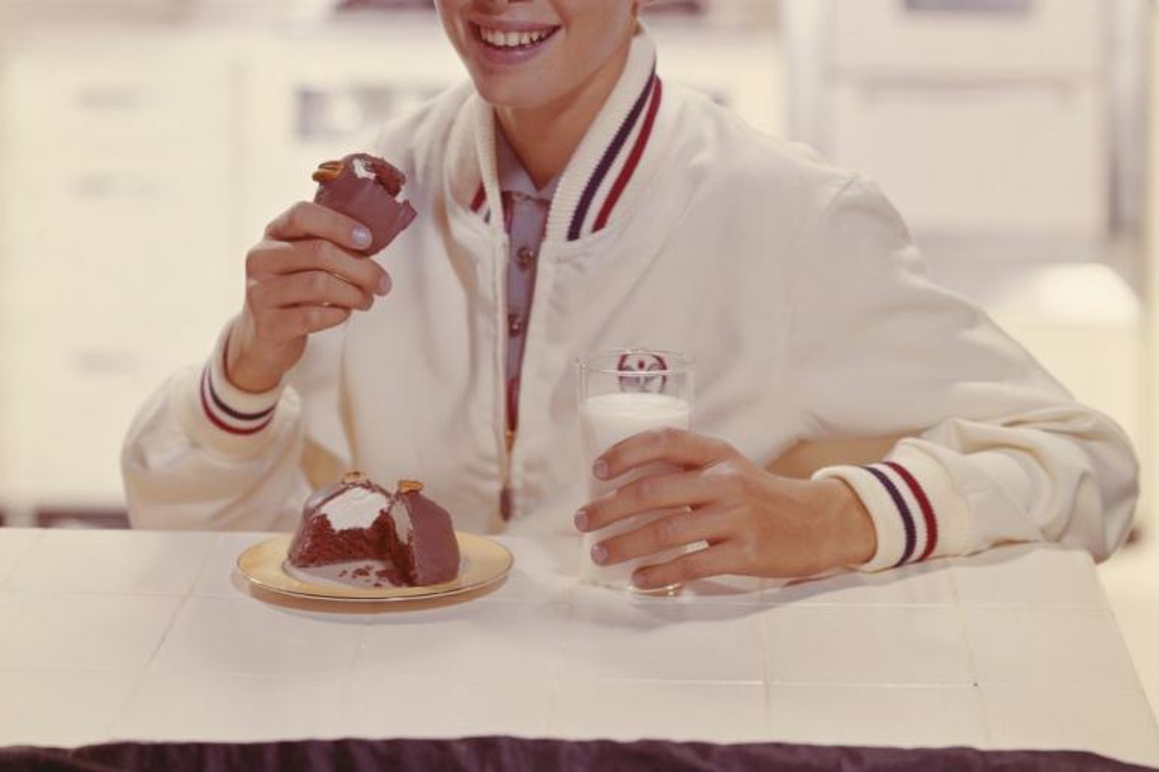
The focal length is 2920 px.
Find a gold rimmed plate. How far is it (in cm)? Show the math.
Location: (298, 583)
Opposite edges: (241, 574), (509, 571)
Span in pixels = √((509 − 241)² + (574 − 571)²) = 268 px
True span ≈ 14.9 cm
Distance from the camera = focal length × true span ÷ span in pixels = 2920 × 14.9 ÷ 268 = 162.3 cm
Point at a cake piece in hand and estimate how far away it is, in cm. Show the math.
Location: (366, 196)
Opposite edges: (327, 161), (405, 229)
Span in pixels = √((405 − 327)² + (229 − 161)²) = 103 px
True span ≈ 6.0 cm
Distance from the camera = focal length × true span ÷ span in pixels = 2920 × 6.0 ÷ 103 = 170.1 cm
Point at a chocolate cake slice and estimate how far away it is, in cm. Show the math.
Location: (377, 530)
Opposite edges: (301, 519), (458, 544)
Span in pixels = √((458 − 301)² + (544 − 519)²) = 159 px
True span ≈ 8.8 cm
Distance from the camera = focal length × true span ÷ span in pixels = 2920 × 8.8 ÷ 159 = 161.6 cm
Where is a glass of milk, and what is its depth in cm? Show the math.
Location: (619, 419)
Opposite edges: (610, 584), (640, 349)
Span in pixels = √((640 − 610)² + (584 − 349)²) = 237 px
True span ≈ 13.4 cm
Distance from the camera = focal length × true span ÷ span in pixels = 2920 × 13.4 ÷ 237 = 165.1 cm
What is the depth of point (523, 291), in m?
1.899
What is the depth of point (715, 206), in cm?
188.2
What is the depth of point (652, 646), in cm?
152.6
